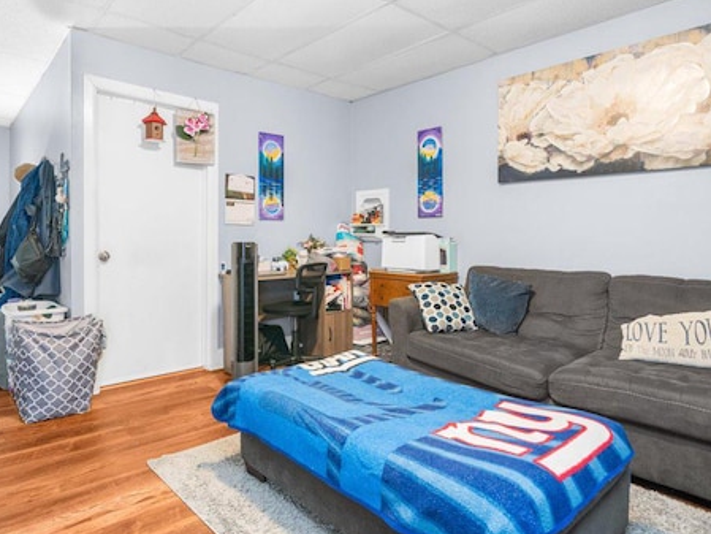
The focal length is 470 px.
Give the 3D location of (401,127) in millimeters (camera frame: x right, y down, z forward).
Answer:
(428, -1334, 4473)

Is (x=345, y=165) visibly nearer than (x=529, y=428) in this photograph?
No

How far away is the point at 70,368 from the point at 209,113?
221 centimetres

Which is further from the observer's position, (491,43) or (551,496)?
(491,43)

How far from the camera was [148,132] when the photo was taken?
3437mm

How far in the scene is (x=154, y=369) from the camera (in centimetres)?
372

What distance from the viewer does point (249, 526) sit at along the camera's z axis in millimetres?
1893

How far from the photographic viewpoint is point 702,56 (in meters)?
2.75

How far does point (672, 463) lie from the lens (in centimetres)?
213

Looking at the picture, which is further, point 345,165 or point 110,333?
point 345,165

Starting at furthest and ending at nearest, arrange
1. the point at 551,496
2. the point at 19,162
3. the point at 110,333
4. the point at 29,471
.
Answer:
the point at 19,162 > the point at 110,333 > the point at 29,471 > the point at 551,496

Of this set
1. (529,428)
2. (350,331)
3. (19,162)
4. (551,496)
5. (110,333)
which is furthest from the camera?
(19,162)

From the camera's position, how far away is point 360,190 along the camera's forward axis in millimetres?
4908

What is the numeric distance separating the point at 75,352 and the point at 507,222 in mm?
3188

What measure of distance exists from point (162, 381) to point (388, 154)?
9.38 ft

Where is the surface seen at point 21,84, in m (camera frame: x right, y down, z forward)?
(-3.27, -1.78, 4.39)

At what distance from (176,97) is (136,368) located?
215 centimetres

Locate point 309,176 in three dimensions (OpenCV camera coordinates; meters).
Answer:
(-0.46, -0.90, 4.62)

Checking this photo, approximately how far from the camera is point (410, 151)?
4392mm

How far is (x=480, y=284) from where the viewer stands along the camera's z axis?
346 cm

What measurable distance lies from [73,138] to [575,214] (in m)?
3.57

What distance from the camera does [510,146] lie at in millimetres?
3634

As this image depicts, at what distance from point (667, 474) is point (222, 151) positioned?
11.8 ft
